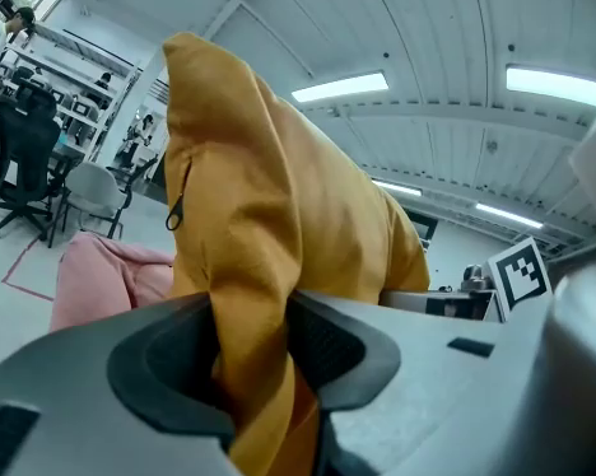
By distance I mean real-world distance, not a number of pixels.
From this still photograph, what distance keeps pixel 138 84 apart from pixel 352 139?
12.202ft

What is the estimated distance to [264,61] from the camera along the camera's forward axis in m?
1.954

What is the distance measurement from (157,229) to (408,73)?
3776mm

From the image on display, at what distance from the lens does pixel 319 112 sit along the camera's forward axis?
9.047 ft

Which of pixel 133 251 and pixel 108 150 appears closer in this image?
pixel 133 251

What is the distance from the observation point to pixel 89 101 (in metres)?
1.068

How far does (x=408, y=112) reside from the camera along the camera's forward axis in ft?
6.257

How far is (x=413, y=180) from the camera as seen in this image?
3.681m

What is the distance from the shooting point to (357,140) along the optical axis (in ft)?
10.850

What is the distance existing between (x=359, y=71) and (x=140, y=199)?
11.988 ft

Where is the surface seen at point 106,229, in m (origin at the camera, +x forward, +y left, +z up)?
(1.469, 2.056, -0.007)

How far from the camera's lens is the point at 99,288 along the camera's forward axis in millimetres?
181

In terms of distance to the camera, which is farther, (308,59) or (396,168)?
(396,168)

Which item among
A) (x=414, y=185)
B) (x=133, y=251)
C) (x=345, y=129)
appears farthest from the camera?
(x=414, y=185)

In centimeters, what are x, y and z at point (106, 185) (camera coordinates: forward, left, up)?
(88.3, 130.9, 31.5)

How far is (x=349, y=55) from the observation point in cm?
151.5

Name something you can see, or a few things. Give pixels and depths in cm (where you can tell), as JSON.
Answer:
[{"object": "pillow", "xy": [268, 209]}, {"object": "seat", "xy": [108, 271], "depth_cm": 20.6}]

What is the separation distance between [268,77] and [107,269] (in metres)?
3.267
